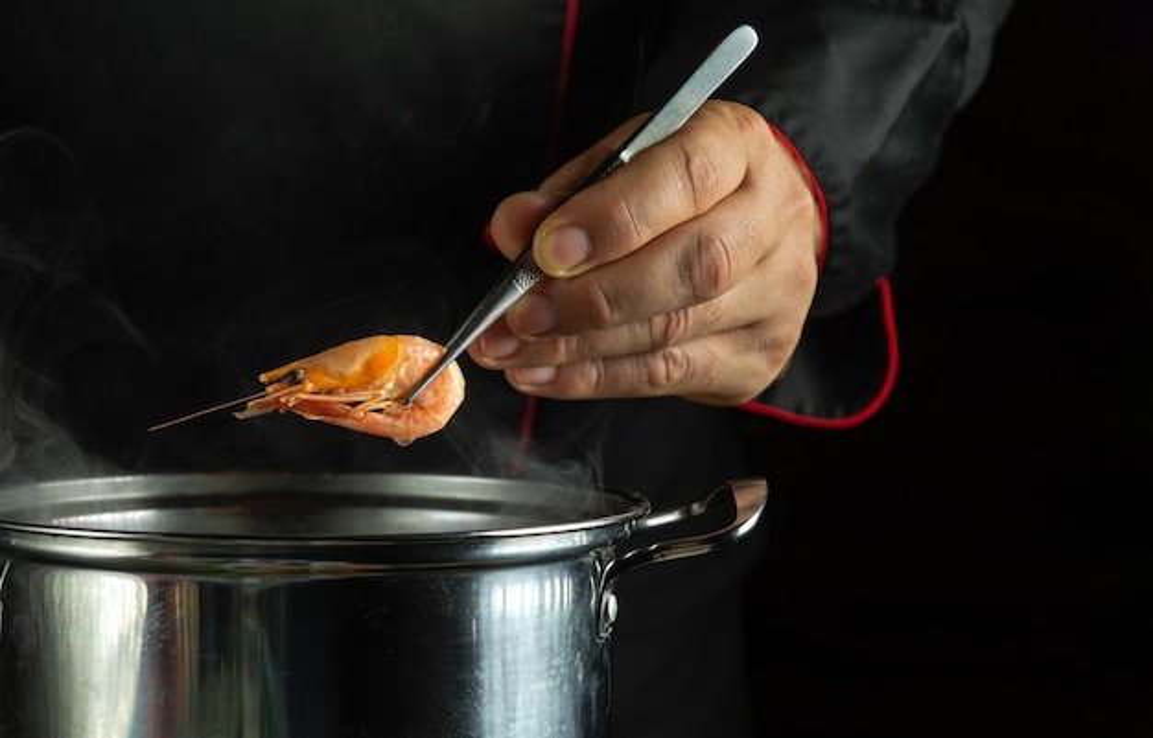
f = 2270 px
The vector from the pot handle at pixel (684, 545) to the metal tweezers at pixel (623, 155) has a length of 12.0cm.
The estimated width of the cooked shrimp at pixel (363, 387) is 2.9cm.
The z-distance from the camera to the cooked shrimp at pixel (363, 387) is 71.0cm.
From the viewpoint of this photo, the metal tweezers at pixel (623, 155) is 68.2cm away.
